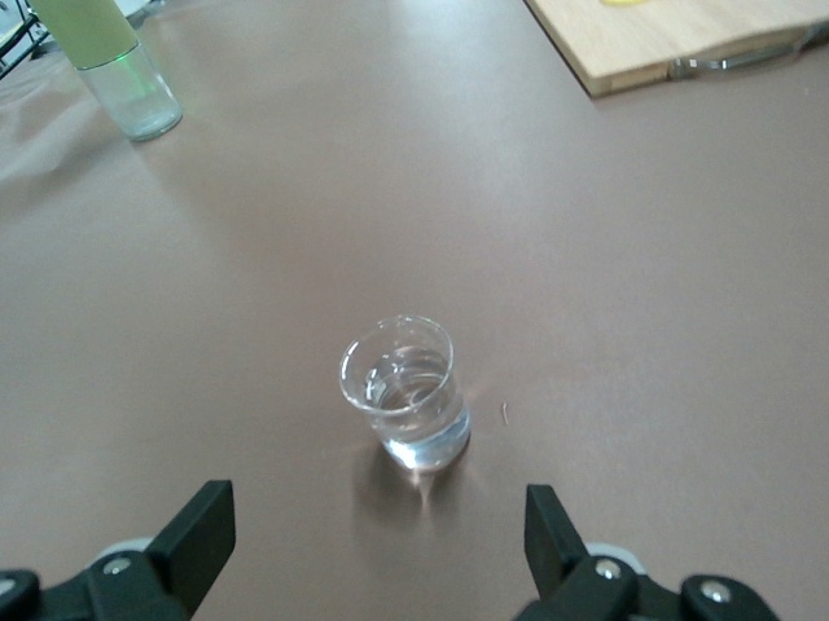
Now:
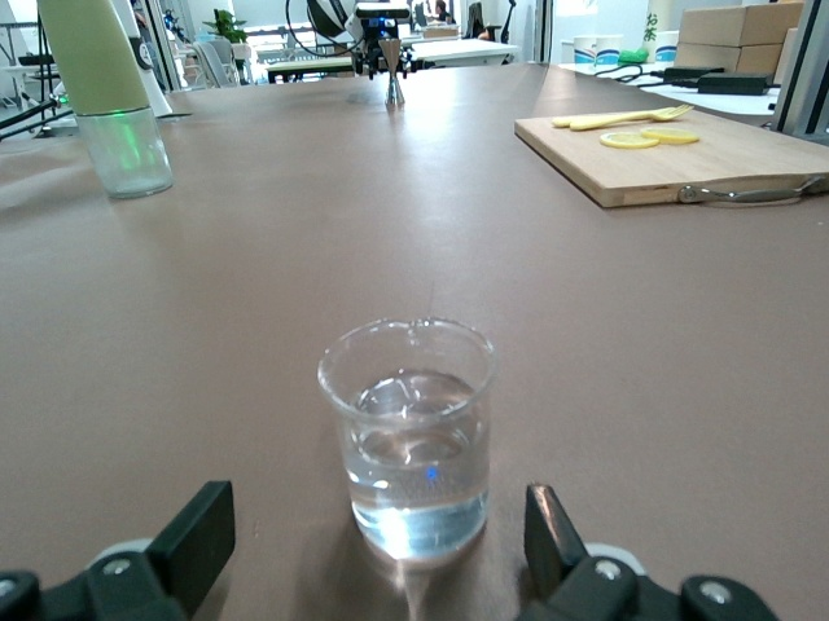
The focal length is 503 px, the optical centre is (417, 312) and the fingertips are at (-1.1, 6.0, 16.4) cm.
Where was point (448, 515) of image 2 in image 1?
[442, 438]
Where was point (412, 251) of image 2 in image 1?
[414, 178]
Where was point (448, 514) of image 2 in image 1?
[441, 437]
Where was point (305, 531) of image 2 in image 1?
[349, 455]
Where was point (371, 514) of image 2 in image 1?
[390, 445]
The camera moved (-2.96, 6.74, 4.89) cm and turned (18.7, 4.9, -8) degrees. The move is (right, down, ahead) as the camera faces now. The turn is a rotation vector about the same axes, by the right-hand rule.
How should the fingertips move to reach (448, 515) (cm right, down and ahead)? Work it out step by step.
Match in image 1: (442, 438)
Lens distortion: small
With the camera's turn undone = (442, 438) rotated by (-18.7, -4.9, 8) degrees = (366, 635)
Parallax in y = 635 - 515 = 120 px
Pixels from centre = 635 - 312 = 323 px
Depth = (focal length × move down - pixels from centre × move ahead) / parallax = (503 × 6.74 - 323 × 4.89) / 120 = (3390.22 - 1579.47) / 120 = 1810.75 / 120 = 15.1 cm
Right of the camera = (x - centre x) × depth / focal length = (448 - 417) × 15.1 / 503 = 0.9 cm
Down from the camera = (y - centre y) × depth / focal length = (515 - 312) × 15.1 / 503 = 6.1 cm
Offset = (right, down, depth) - fingertips = (0.9, 6.1, 15.1) - (-1.1, 6.0, 16.4) = (2.0, 0.1, -1.3) cm
Between the fingers? maybe
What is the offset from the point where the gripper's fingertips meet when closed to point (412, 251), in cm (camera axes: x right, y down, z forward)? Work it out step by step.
Match in image 1: (414, 178)
Lens distortion: small
With the camera's turn undone = (414, 178) rotated by (-18.7, -4.9, 8) degrees = (378, 343)
Parallax in y = 343 - 251 = 92 px
Pixels from centre = 343 - 312 = 31 px
Depth = (focal length × move down - pixels from centre × move ahead) / parallax = (503 × 6.74 - 31 × 4.89) / 92 = (3390.22 - 151.59) / 92 = 3238.63 / 92 = 35.2 cm
Right of the camera = (x - centre x) × depth / focal length = (412 - 417) × 35.2 / 503 = -0.3 cm
Down from the camera = (y - centre y) × depth / focal length = (251 - 312) × 35.2 / 503 = -4.3 cm
Offset = (right, down, depth) - fingertips = (-0.3, -4.3, 35.2) - (-1.1, 6.0, 16.4) = (0.8, -10.3, 18.8) cm
Between the fingers? no
